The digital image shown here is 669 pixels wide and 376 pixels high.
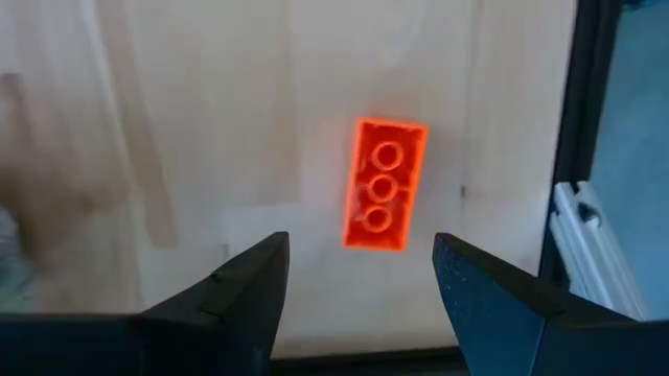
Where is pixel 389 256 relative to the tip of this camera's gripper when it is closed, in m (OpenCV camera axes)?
(0.022, 0.021, 0.096)

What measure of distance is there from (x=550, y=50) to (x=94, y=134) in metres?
0.241

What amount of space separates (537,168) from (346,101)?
118 millimetres

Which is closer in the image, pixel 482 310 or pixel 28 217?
pixel 482 310

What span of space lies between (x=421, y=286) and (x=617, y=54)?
168mm

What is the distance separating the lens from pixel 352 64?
0.171 meters

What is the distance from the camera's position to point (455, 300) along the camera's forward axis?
93 mm

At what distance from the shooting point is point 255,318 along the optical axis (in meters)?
0.071

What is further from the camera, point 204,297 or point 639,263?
point 639,263

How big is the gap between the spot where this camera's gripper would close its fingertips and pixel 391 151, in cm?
7.7

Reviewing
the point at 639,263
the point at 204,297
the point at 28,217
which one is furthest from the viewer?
the point at 639,263

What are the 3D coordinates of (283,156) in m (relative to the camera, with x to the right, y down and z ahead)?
(-0.029, -0.019, 0.183)

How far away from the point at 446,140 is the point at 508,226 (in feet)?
0.224

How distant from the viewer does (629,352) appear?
0.046 m

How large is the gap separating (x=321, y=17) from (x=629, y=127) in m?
0.183

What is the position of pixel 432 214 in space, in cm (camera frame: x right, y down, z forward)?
(5.6, 1.4, 19.9)

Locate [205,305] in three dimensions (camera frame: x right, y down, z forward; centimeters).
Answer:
(-2.4, 2.1, 6.1)

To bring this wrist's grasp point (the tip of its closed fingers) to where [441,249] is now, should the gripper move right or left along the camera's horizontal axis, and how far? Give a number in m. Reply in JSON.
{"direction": "right", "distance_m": 0.021}

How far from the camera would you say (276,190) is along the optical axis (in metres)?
0.189

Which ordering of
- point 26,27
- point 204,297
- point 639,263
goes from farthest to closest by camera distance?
point 639,263
point 26,27
point 204,297

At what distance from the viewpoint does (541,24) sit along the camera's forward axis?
0.171 metres

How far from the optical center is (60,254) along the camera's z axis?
0.192 m

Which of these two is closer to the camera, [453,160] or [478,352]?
[478,352]

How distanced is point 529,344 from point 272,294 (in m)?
0.056

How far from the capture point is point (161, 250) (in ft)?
0.641

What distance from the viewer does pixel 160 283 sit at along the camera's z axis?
0.662 ft

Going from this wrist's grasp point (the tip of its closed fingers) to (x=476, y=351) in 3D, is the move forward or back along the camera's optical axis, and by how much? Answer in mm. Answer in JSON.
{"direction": "back", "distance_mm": 27}
